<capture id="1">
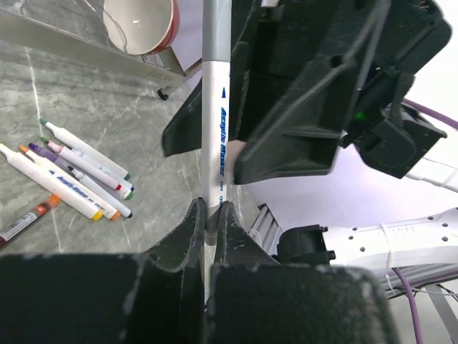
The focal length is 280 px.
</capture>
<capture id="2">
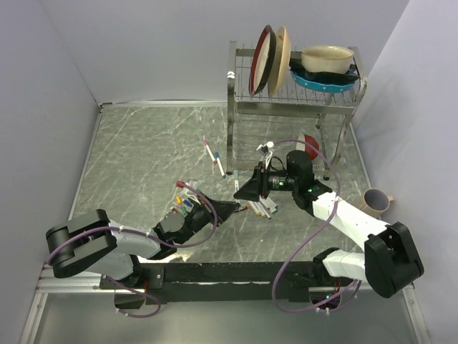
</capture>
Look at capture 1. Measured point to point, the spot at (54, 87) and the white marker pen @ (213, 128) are 0.285m apart.
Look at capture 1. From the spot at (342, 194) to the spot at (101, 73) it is 0.562m.
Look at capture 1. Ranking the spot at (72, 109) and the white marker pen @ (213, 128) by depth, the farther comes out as the spot at (72, 109).
